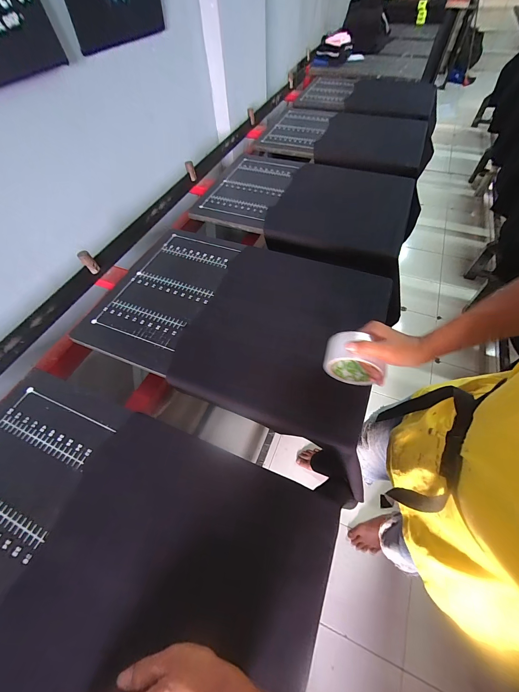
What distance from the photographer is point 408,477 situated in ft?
1.359

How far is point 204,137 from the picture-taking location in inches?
41.73

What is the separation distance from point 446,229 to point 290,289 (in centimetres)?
185.4

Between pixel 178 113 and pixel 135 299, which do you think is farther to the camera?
pixel 178 113

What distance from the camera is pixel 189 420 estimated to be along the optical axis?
1113 mm

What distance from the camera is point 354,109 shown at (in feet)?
3.719

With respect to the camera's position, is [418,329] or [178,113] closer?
[178,113]

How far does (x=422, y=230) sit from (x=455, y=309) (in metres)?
0.632

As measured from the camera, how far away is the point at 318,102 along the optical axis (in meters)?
1.184

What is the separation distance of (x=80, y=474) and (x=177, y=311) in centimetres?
33.5

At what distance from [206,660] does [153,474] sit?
0.204 metres

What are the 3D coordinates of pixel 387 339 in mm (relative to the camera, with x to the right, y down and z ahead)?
(190, -10, 403)

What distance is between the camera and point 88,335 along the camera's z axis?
56.0 cm

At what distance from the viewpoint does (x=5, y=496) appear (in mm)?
404

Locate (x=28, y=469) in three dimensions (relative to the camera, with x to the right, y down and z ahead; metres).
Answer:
(-0.361, 0.193, 0.424)

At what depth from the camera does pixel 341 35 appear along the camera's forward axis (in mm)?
1426

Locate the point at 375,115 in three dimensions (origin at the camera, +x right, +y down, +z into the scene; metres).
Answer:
(0.465, -0.922, 1.087)

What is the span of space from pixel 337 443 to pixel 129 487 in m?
0.319

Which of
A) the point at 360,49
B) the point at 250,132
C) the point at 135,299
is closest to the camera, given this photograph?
the point at 135,299

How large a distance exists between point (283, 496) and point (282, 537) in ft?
0.157

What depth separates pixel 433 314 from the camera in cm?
152.0

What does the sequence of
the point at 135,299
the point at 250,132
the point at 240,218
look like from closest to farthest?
the point at 135,299 < the point at 240,218 < the point at 250,132

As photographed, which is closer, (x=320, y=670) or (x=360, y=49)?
(x=320, y=670)
